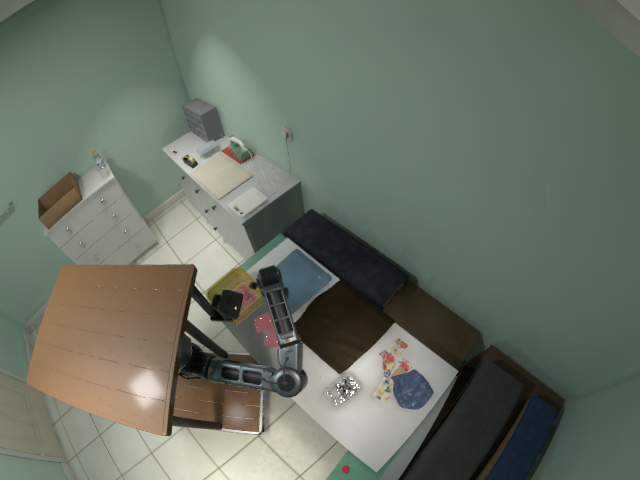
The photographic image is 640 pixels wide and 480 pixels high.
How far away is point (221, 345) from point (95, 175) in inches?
72.28

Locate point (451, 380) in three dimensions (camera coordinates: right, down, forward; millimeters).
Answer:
(622, 664, 1163)

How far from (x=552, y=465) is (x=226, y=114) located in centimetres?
315.7

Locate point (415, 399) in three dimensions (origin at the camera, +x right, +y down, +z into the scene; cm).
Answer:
(43.2, 72.2, 112.7)

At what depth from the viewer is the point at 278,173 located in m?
1.964

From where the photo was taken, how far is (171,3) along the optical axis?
60.44 inches

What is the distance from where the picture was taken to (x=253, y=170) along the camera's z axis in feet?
6.550

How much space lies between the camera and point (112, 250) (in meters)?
2.238

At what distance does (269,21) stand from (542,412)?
2.430 m

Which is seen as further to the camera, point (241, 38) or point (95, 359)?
point (241, 38)

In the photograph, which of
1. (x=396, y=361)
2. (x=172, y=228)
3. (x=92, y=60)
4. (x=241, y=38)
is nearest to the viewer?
(x=396, y=361)

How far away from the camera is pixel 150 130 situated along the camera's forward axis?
7.651ft

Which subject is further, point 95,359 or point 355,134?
point 355,134

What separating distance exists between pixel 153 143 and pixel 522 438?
361.8cm

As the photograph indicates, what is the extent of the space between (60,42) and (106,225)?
1.648 m

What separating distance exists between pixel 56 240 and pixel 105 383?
189.3cm

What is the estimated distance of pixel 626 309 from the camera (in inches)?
24.93

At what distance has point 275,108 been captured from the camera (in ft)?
5.177

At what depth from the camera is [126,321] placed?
2.657 feet

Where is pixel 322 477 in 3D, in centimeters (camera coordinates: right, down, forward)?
(1.6, 154.7, 144.5)

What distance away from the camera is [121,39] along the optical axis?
159.2 centimetres

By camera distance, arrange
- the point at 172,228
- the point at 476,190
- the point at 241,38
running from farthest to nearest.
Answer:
the point at 172,228
the point at 241,38
the point at 476,190
